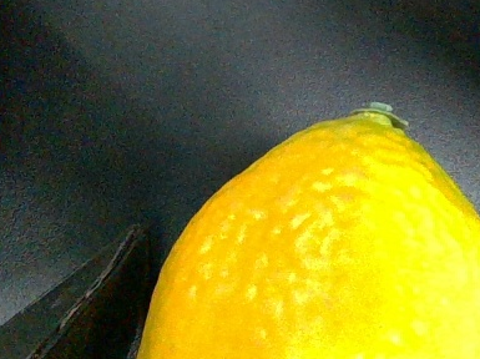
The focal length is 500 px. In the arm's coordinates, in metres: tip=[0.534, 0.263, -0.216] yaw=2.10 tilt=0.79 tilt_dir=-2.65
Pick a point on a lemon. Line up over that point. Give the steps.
Lemon: at (337, 281)
Going straight down, the gripper lands at: (343, 247)
Error right in the picture ≈ -0.006 m
Error up in the picture ≈ -0.006 m
Picture right, in the arm's axes = (cos(yaw), sin(yaw)) = (cos(2.10), sin(2.10)) = (-0.505, 0.863)
Picture up, in the arm's axes = (-sin(yaw), cos(yaw)) = (-0.863, -0.505)
Move = error right × picture right + error up × picture up = -0.006 × (-0.505, 0.863) + (-0.006) × (-0.863, -0.505) = (0.008, -0.002) m
Target = tip + move = (0.534, 0.263) + (0.008, -0.002) = (0.542, 0.261) m
Distance to move = √(0.008² + (-0.002)²) = 0.008 m
Lined up before the move (within 0.02 m)? 0.008 < 0.02, so yes
